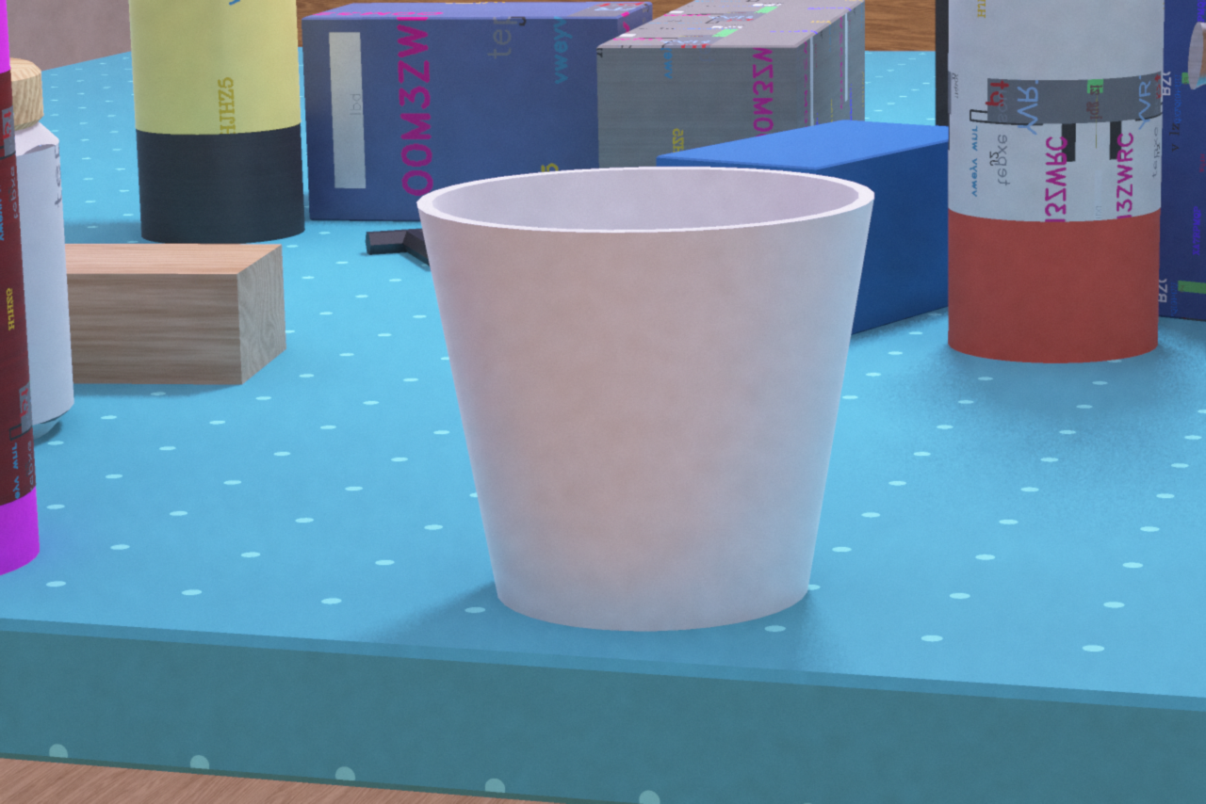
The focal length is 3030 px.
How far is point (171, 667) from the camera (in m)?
0.60
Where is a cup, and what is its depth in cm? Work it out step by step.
Pixel: (648, 381)
Endpoints: (457, 398), (839, 398)
Apparent size = 839 - 457 = 382 px
Actual size ~ 7.6 cm
Distance = focal length * actual size / apparent size = 3030 * 7.6 / 382 = 60.3 cm
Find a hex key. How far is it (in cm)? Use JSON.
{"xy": [398, 243], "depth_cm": 105.9}
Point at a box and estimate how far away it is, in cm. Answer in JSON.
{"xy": [448, 97], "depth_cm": 112.1}
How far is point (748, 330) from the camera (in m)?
0.58
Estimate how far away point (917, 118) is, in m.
1.42
